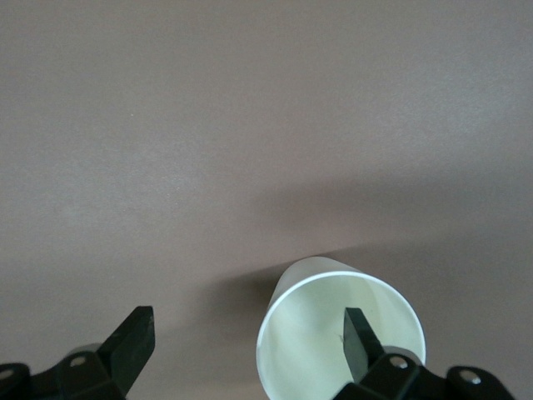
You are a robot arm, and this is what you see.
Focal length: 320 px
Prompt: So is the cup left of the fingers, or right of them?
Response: Right

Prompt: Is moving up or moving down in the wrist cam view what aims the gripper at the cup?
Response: Down

